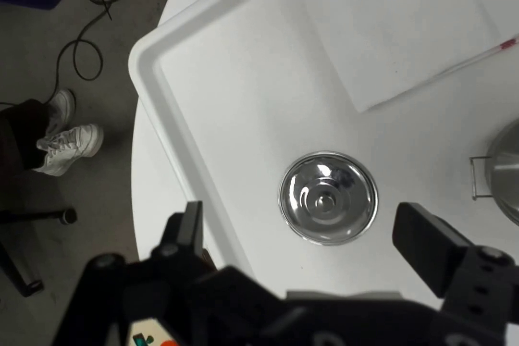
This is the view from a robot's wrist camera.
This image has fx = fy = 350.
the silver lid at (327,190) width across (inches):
3.7
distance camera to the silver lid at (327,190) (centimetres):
34.7
